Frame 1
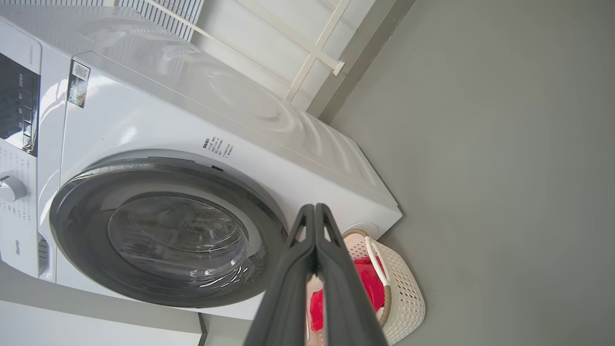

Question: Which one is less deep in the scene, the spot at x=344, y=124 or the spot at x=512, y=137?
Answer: the spot at x=512, y=137

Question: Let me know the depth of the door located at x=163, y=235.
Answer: 54.0 cm

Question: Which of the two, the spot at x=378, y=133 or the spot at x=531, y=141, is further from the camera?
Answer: the spot at x=378, y=133

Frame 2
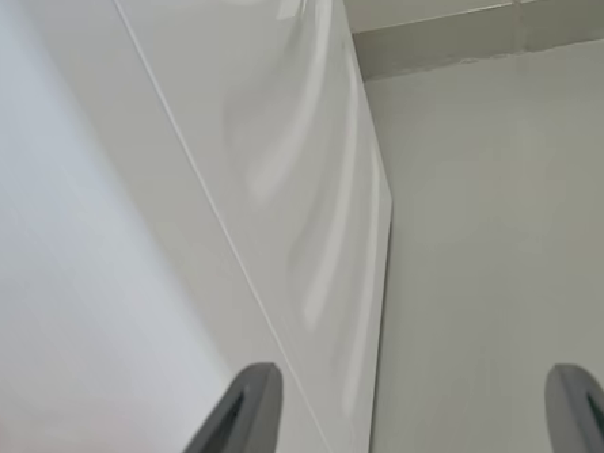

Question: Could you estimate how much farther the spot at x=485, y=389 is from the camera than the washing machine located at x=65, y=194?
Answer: 26.8 cm

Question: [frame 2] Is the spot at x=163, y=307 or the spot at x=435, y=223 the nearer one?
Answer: the spot at x=163, y=307

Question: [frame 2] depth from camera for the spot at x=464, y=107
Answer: 80.5 cm

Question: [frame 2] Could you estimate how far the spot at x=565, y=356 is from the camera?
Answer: 49.0 cm

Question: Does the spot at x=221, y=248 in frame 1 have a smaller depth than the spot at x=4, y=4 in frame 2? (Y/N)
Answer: N

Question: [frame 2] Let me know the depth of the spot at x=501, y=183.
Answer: 67.6 cm

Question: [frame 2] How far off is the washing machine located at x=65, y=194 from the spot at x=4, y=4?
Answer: 6.0 cm

